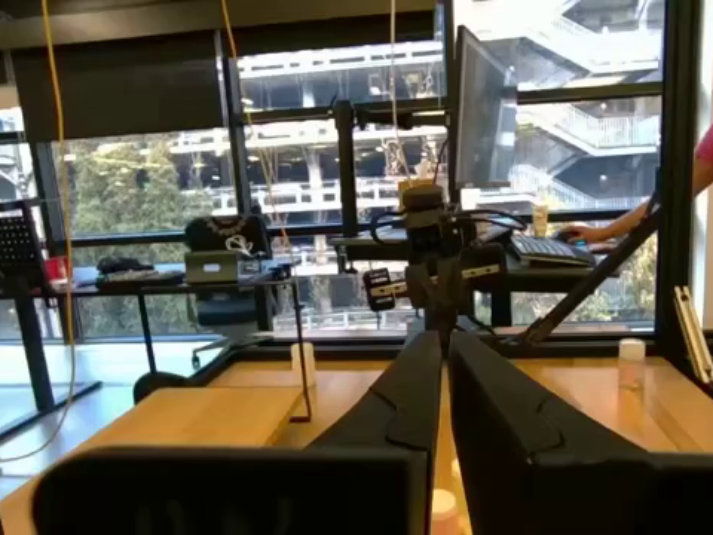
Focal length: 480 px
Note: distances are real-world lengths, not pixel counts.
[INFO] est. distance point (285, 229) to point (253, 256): 105 cm
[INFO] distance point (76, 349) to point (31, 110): 167 cm
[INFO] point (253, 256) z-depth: 217 cm
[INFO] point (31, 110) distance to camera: 328 cm
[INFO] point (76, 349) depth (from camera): 371 cm
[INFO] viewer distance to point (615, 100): 269 cm
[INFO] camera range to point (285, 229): 320 cm
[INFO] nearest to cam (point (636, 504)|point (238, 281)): Point (636, 504)
